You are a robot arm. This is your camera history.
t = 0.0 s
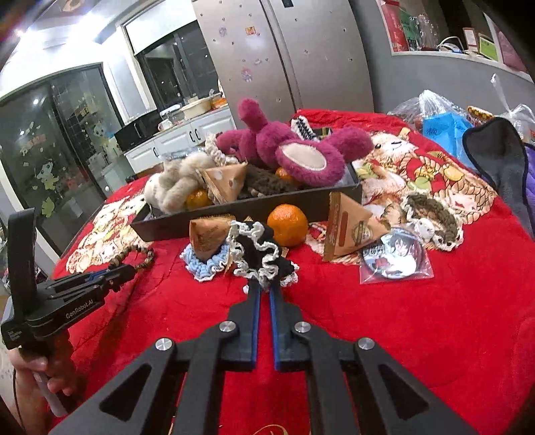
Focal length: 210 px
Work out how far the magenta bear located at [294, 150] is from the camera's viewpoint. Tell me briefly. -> About 21.3 centimetres.
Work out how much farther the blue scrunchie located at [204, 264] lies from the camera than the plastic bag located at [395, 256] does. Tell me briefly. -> 5.7 centimetres.
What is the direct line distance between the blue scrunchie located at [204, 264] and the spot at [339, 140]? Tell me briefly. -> Approximately 19.2 centimetres.
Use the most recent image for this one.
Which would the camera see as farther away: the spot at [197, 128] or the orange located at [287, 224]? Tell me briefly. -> Looks like the spot at [197, 128].
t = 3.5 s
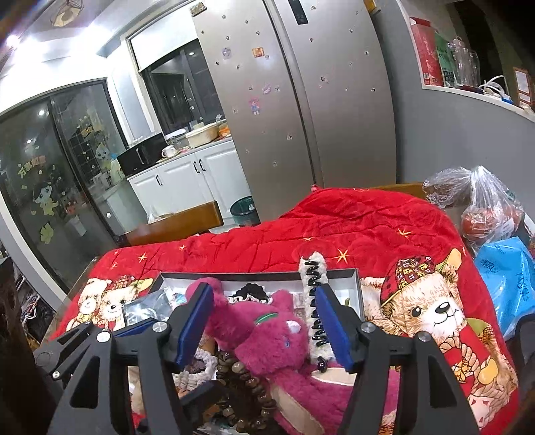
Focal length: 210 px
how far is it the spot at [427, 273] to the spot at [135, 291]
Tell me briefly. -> Close to 51.1 centimetres.
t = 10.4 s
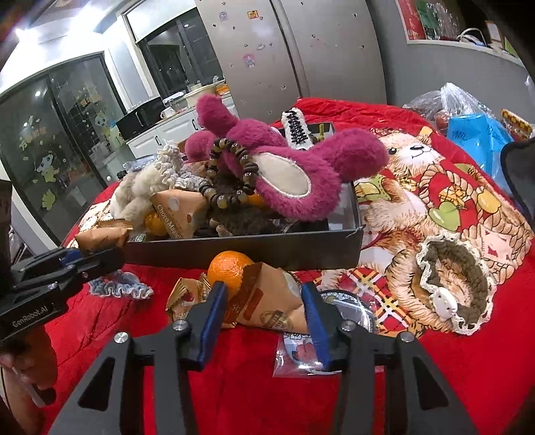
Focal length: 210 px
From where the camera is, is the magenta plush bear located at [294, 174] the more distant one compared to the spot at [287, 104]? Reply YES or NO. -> NO
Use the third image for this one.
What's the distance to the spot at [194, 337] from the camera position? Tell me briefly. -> I'd say 7.2 centimetres.
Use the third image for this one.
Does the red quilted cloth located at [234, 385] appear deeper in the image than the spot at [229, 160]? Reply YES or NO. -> NO
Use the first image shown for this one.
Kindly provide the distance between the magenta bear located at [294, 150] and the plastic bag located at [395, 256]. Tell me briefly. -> Best guess: 14.9 centimetres.
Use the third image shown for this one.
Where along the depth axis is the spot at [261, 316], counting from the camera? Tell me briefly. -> Somewhere near 11.8 centimetres.
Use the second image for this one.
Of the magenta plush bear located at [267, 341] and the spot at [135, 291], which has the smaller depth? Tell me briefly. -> Looks like the magenta plush bear located at [267, 341].
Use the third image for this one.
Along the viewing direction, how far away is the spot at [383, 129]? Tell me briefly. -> Roughly 25.2 centimetres from the viewpoint.
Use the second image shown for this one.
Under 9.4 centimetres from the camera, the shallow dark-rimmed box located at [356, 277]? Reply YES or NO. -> NO
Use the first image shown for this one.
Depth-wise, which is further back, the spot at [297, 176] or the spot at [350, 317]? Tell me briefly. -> The spot at [297, 176], it's more distant.
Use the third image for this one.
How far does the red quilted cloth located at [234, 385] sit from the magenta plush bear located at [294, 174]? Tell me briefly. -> Just about 14.4 centimetres.
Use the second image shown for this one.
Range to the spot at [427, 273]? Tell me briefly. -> About 19.7 centimetres.
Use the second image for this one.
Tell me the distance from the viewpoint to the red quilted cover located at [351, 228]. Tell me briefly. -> The camera is 32.7 centimetres from the red quilted cover located at [351, 228].
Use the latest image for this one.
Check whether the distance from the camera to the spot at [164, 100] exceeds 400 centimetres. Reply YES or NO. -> NO
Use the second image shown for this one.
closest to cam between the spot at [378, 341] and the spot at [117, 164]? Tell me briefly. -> The closer one is the spot at [378, 341].
